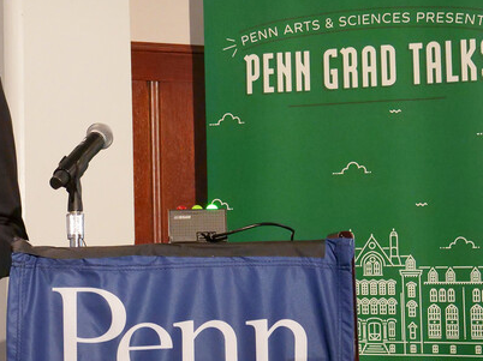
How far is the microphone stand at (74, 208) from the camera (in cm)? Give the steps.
Edges: (75, 177), (79, 247)
Real span across the line of sight ≈ 14.7 cm
Apparent span = √((79 − 75)² + (247 − 177)²) = 70 px
Focal length ≈ 2870 px
Distance from the camera = focal length × real span / apparent span = 2870 × 14.7 / 70 = 602.7 cm
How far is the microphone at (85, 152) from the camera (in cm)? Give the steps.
Edges: (107, 125), (53, 189)
Real span across the line of sight ≈ 17.7 cm
Apparent span = √((107 − 53)² + (189 − 125)²) = 84 px
Distance from the camera = focal length × real span / apparent span = 2870 × 17.7 / 84 = 604.8 cm
